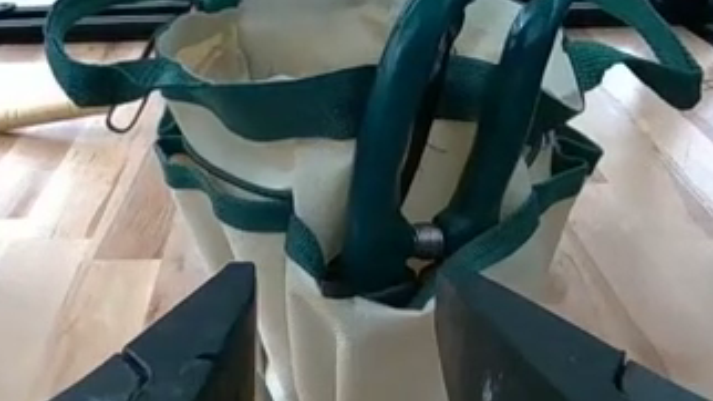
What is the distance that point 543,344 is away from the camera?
0.262ft

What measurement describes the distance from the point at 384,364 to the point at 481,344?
0.137 m

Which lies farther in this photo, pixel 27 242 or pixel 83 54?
pixel 83 54

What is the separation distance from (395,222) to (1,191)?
13.62 inches

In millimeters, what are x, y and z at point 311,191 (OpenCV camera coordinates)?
(-14, -3, 205)

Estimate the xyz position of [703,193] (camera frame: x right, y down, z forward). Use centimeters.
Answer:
(20.9, -0.4, 45.7)

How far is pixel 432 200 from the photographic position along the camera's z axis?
220mm

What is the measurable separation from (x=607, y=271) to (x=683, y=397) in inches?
13.16

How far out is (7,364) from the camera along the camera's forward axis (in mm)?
318

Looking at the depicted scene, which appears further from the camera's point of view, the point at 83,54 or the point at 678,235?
the point at 83,54

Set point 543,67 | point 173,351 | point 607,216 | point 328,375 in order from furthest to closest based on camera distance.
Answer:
point 607,216, point 328,375, point 543,67, point 173,351

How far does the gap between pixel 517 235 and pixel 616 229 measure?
0.225 m

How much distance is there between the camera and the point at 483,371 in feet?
0.292

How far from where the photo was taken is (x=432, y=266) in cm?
21.4

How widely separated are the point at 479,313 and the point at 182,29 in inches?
8.78

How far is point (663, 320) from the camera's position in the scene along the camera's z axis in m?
0.356

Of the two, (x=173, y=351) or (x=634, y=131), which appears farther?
(x=634, y=131)

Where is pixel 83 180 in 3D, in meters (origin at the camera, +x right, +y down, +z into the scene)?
(-0.183, -0.013, 0.462)

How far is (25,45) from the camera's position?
0.696 m

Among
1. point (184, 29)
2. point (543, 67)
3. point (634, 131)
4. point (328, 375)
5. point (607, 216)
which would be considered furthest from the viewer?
point (634, 131)

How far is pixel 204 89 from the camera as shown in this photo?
0.211 metres

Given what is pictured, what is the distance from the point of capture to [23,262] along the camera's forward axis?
0.384 meters

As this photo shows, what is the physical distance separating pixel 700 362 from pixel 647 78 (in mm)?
158
